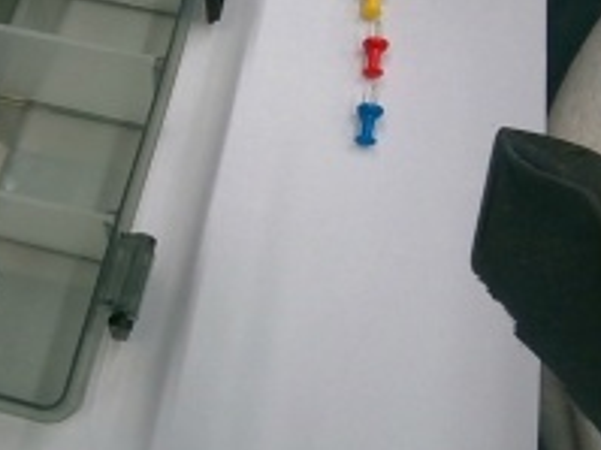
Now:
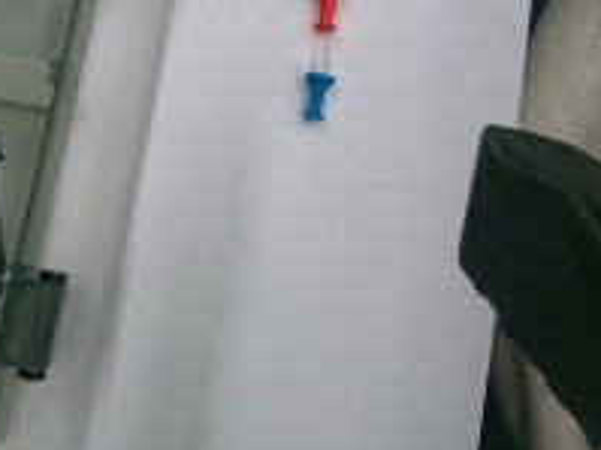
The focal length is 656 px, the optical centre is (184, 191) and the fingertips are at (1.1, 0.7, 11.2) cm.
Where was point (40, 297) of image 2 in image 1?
[135, 250]
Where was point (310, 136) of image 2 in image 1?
[362, 159]
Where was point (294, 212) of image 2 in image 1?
[350, 221]
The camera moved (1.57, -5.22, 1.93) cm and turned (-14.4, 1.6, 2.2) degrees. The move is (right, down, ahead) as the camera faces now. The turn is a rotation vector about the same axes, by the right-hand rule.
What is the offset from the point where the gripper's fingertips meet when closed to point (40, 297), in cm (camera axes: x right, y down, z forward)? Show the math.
Same point in image 1: (135, 250)
Lens distortion: small
Without the rotation = (135, 250) rotated by (14.4, -1.6, -2.2) degrees = (115, 86)
Disparity in y = 86 - 297 = -211 px
Pixels from centre = 86 - 191 = -105 px
Depth = (focal length · move down - pixels from centre · move ahead) / disparity = (656 · (-5.22) - (-105) · 1.93) / (-211) = (-3424.32 - (-202.65)) / (-211) = -3221.67 / (-211) = 15.3 cm
Right of the camera = (x - centre x) · depth / focal length = (40 - 184) · 15.3 / 656 = -3.4 cm
Down from the camera = (y - centre y) · depth / focal length = (297 - 191) · 15.3 / 656 = 2.5 cm
Offset = (right, down, depth) - fingertips = (-3.4, 2.5, 15.3) - (1.1, 0.7, 11.2) = (-4.5, 1.8, 4.1) cm
Between the fingers? no
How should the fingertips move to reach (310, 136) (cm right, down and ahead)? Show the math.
Same point in image 1: (362, 159)
Lens distortion: small
Without the rotation = (362, 159) rotated by (14.4, -1.6, -2.2) degrees = (346, -18)
Disparity in y = -18 - 136 = -154 px
Pixels from centre = -18 - 191 = -209 px
Depth = (focal length · move down - pixels from centre · move ahead) / disparity = (656 · (-5.22) - (-209) · 1.93) / (-154) = (-3424.32 - (-403.37)) / (-154) = -3020.95 / (-154) = 19.6 cm
Right of the camera = (x - centre x) · depth / focal length = (310 - 184) · 19.6 / 656 = 3.8 cm
Down from the camera = (y - centre y) · depth / focal length = (136 - 191) · 19.6 / 656 = -1.6 cm
Offset = (right, down, depth) - fingertips = (3.8, -1.6, 19.6) - (1.1, 0.7, 11.2) = (2.7, -2.3, 8.4) cm
Between the fingers? no
